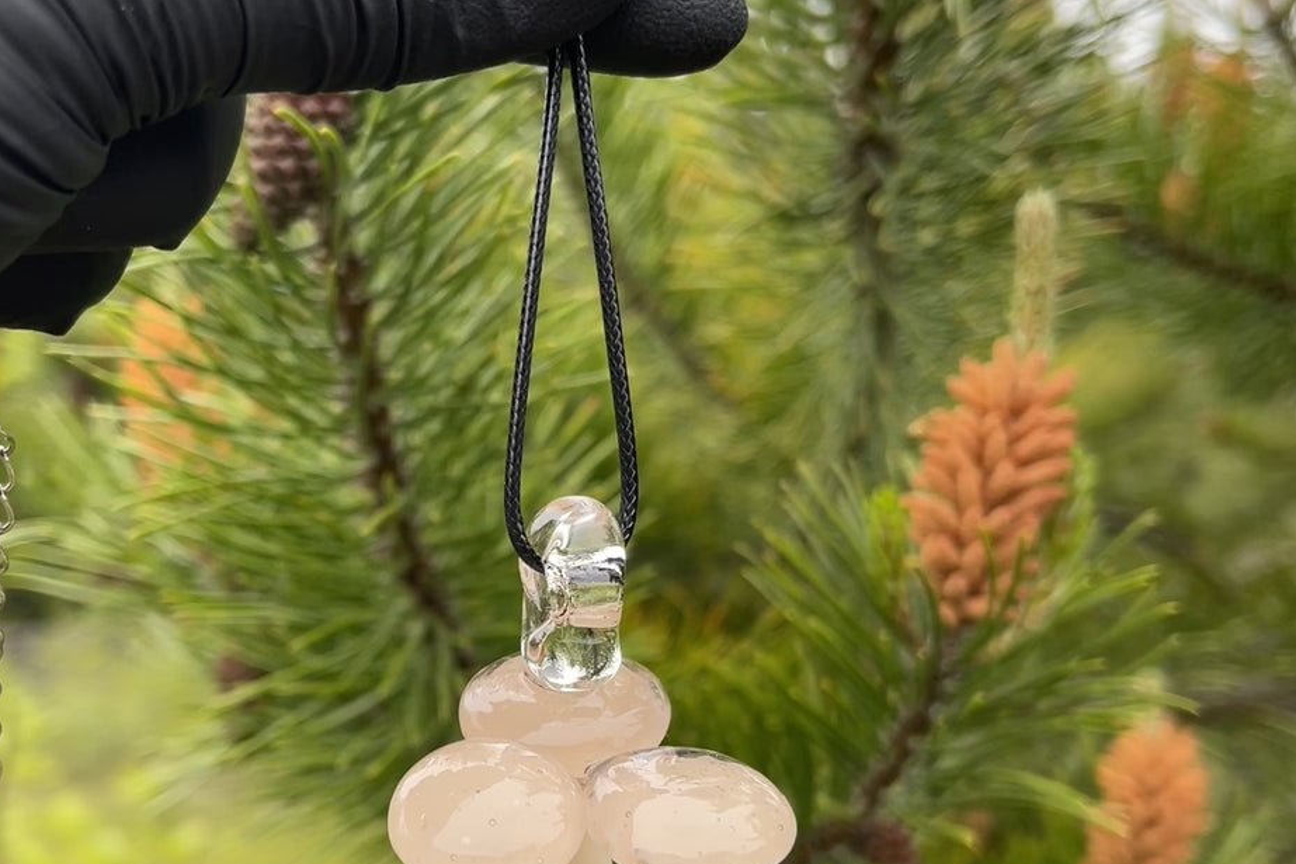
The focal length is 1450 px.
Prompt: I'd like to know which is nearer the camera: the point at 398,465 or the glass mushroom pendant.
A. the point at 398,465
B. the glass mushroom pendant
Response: B

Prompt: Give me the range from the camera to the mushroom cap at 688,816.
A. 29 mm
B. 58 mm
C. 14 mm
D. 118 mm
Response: D

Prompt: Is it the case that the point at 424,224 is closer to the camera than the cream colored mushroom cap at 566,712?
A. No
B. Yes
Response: A

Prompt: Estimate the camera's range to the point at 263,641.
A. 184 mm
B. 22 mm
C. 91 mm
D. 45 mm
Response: A

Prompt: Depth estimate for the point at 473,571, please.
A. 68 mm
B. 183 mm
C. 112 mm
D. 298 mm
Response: B

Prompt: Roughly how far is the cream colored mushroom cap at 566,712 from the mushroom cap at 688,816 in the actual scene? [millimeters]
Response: 21 mm

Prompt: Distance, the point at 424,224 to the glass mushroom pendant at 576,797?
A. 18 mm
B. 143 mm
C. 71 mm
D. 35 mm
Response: C

